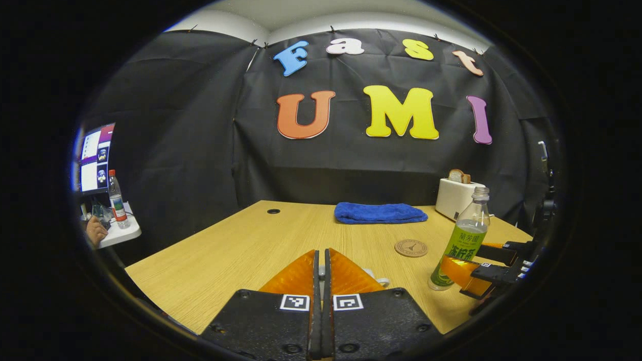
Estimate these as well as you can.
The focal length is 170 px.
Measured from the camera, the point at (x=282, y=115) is 29.7 inches away.
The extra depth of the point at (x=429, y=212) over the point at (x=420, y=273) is 13.0 inches.
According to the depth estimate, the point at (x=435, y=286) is 6.2 inches from the camera.
